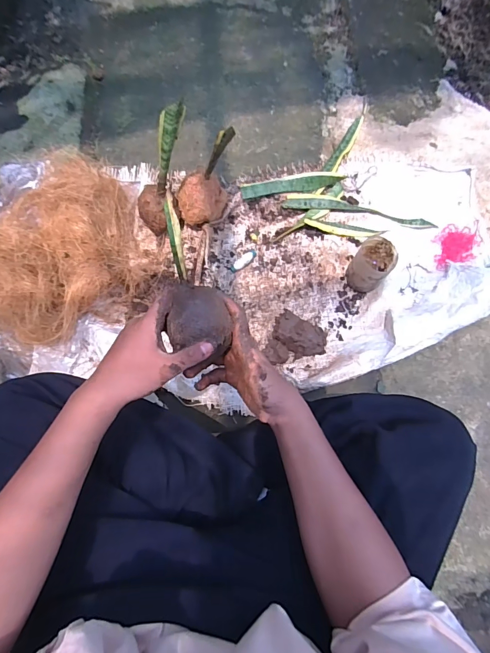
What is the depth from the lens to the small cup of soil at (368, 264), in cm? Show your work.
Edge pixels: (390, 241), (351, 288)
Actual size across the view: about 11.2 cm
Size in the image = sqrt((390 - 351)^2 + (288 - 241)^2) = 61 px
Focal length: about 370 px
Depth = focal length * actual size / size in the image = 370 * 11.2 / 61 = 67.9 cm
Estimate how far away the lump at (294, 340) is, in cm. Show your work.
Edge pixels: (265, 344), (326, 344)
Actual size across the view: about 11.1 cm
Size in the image = 326 - 265 = 61 px
Depth = focal length * actual size / size in the image = 370 * 11.1 / 61 = 67.3 cm
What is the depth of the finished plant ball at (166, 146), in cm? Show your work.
Edge pixels: (177, 102), (156, 236)
Actual size across the view: about 23.0 cm
Size in the image = sqrt((177 - 156)^2 + (236 - 102)^2) = 136 px
Depth = focal length * actual size / size in the image = 370 * 23.0 / 136 = 62.6 cm
